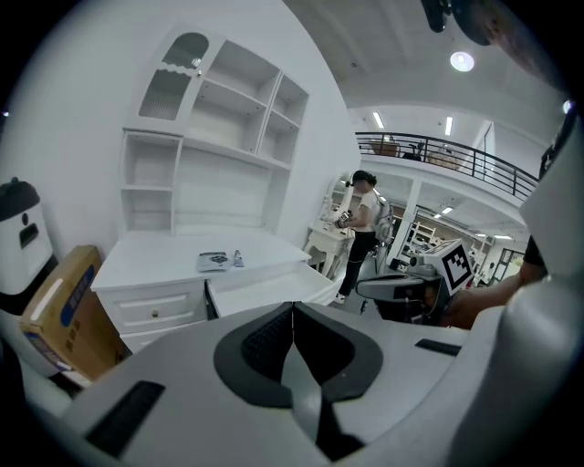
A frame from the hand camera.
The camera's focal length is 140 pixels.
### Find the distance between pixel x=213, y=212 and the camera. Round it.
The distance between the camera and pixel x=213, y=212 comes out to 36 in.

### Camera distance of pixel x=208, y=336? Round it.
Relative to the camera, pixel x=208, y=336 sits at a depth of 2 in.

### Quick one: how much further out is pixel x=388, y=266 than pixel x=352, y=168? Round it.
From the camera, pixel x=388, y=266 is more distant than pixel x=352, y=168 by 46 in.

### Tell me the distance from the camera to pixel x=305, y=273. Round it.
The camera is separated from pixel x=305, y=273 by 33 in.

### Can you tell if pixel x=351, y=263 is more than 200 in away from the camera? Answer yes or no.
No.

